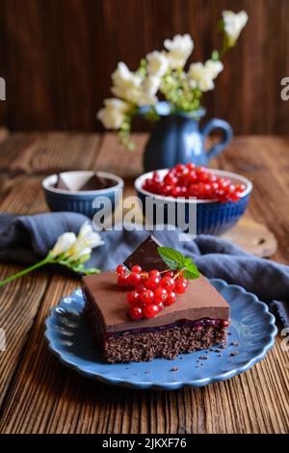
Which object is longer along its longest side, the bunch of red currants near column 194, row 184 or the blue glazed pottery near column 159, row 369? blue glazed pottery
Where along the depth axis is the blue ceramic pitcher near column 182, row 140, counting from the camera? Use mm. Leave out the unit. 1291
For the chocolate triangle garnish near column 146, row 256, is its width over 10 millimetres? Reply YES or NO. YES
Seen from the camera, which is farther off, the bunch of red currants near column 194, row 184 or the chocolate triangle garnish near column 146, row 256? bunch of red currants
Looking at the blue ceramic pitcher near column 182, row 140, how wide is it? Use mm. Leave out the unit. 115
